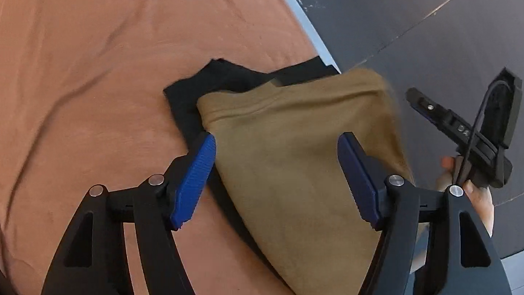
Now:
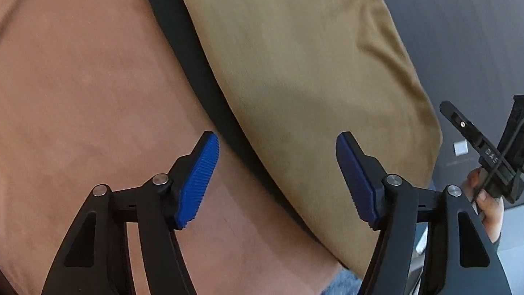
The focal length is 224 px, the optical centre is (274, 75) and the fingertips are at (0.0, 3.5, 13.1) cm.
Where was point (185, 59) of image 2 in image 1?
[214, 181]
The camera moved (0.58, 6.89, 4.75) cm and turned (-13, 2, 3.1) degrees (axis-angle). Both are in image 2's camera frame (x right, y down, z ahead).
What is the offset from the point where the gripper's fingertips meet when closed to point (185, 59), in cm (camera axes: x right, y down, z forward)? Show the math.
In image 1: (214, 181)
Lens distortion: too large to triangulate
Depth by eye ≈ 15.7 cm
Right of the camera ≈ -6.6 cm
Down from the camera ≈ -1.2 cm
From the fingertips = (right, down, depth) - fingertips = (-6.6, -1.2, 15.7) - (0.0, 3.5, 13.1) = (-6.6, -4.7, 2.6) cm
Would the fingertips close on that exact spot? no
